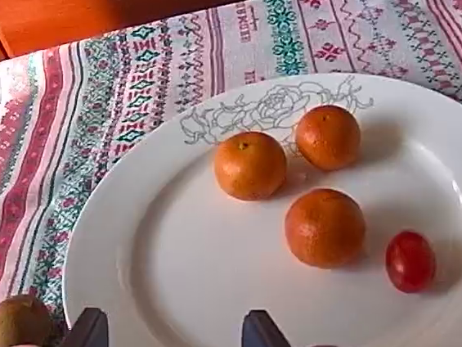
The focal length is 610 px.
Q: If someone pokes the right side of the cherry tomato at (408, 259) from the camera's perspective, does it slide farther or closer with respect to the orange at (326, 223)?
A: closer
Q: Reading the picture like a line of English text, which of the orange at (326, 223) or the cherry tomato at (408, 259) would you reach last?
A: the cherry tomato
